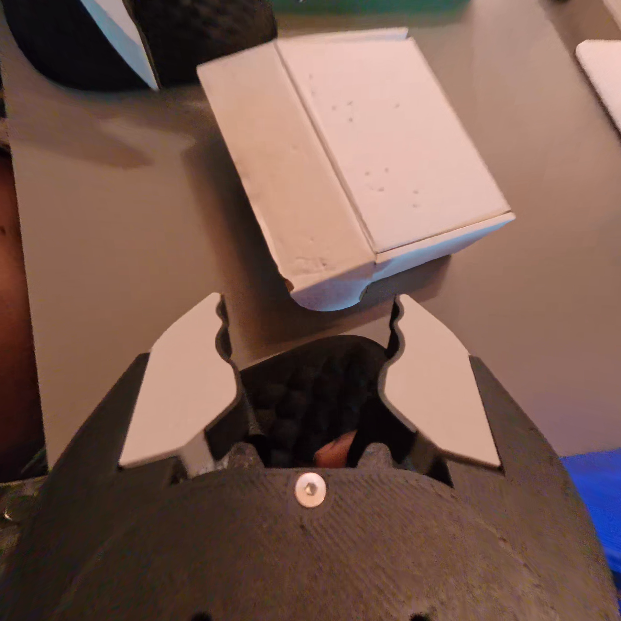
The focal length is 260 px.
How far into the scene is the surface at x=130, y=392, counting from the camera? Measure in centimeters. 7.3 cm.
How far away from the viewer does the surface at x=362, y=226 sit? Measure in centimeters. 14.3 cm.
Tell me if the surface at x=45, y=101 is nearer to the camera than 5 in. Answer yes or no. No.
